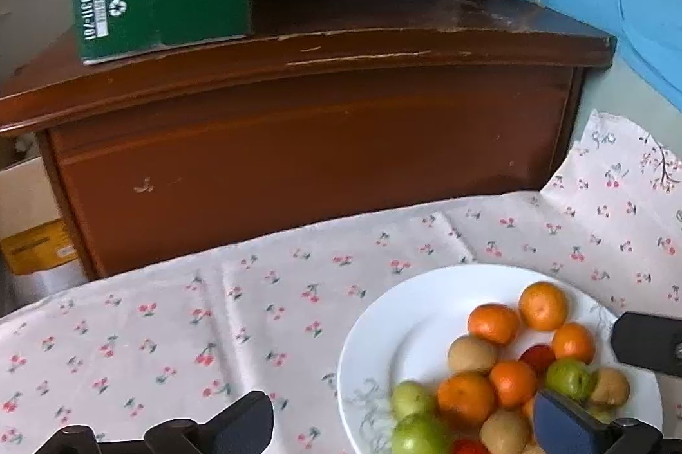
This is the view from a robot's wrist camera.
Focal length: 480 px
(1) Compared to the white plate located at (x=402, y=337), does the orange located at (x=545, y=305) lie to the left or the right in this wrist-camera image?
Solution: right
(2) Measured from the camera's view, what's the offset of the orange located at (x=545, y=305) from the cherry-print cloth located at (x=130, y=352) in left/right, up/down and forward/back?
Solution: right: 11.1 inches, up: 1.3 inches and forward: 0.8 inches
(3) Compared with 1.8 inches, is the orange located at (x=545, y=305) wider?
Solution: no
